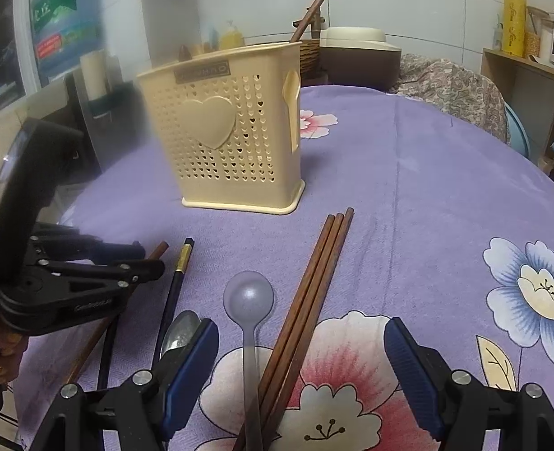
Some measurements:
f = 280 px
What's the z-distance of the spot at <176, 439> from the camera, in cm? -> 12.0
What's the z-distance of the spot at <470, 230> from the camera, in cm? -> 21.7
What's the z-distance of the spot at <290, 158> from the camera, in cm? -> 24.2
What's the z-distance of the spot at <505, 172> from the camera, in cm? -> 28.7
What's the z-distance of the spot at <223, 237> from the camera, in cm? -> 25.1
